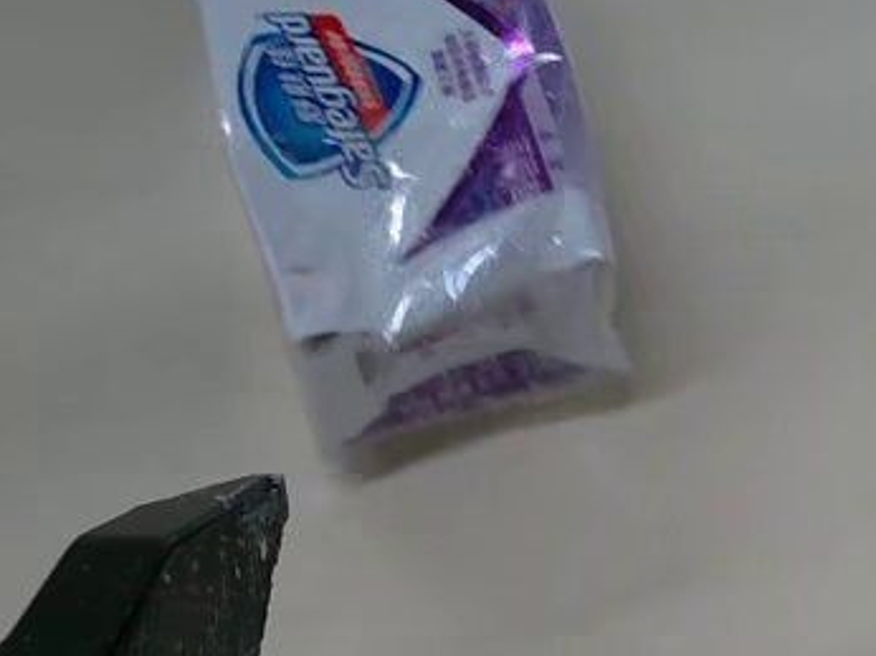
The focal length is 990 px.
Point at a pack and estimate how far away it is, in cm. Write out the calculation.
Location: (393, 168)
Edge pixels: (230, 156), (563, 51)
Size in pixels = √((563 - 230)² + (156 - 51)²) = 349 px
Physical size ≈ 5.7 cm
Depth = focal length · physical size / size in pixels = 990 · 5.7 / 349 = 16.2 cm
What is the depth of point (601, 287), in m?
0.15
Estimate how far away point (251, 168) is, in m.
0.16
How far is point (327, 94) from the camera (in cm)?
16.3
